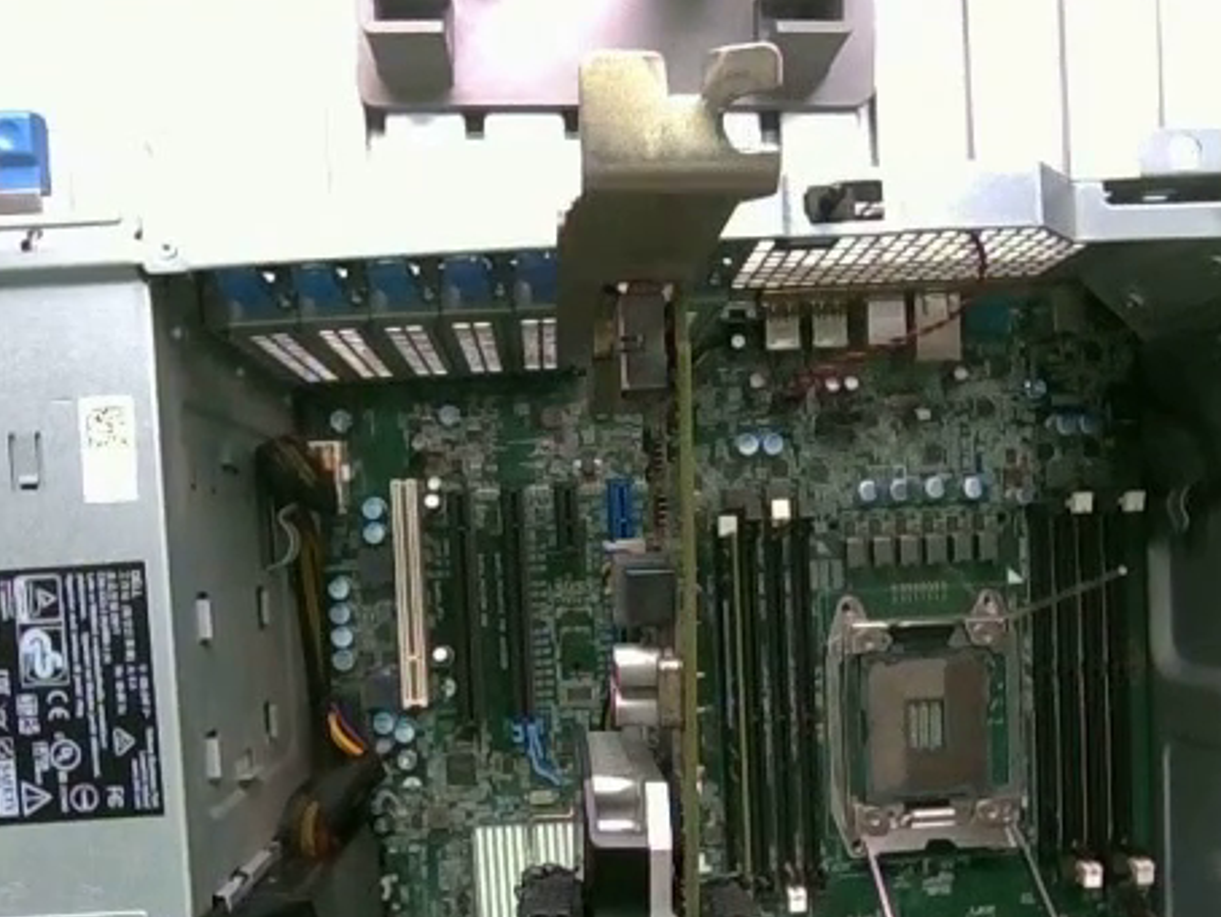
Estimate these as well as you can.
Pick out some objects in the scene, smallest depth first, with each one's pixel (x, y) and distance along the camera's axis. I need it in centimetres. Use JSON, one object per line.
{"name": "black ram slot", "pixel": [463, 619], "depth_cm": 41.1}
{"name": "black ram slot", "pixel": [515, 528], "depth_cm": 41.1}
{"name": "black ram slot", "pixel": [802, 576], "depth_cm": 41.2}
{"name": "black ram slot", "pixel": [1122, 544], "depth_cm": 41.4}
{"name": "black ram slot", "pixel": [749, 724], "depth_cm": 41.4}
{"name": "black ram slot", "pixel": [735, 786], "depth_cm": 41.5}
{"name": "black ram slot", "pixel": [783, 843], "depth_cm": 41.6}
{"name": "metal cpu socket", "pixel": [926, 716], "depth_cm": 41.6}
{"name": "black ram slot", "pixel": [1052, 840], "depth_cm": 41.7}
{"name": "black ram slot", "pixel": [1098, 727], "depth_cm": 41.7}
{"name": "black ram slot", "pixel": [1071, 708], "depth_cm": 41.7}

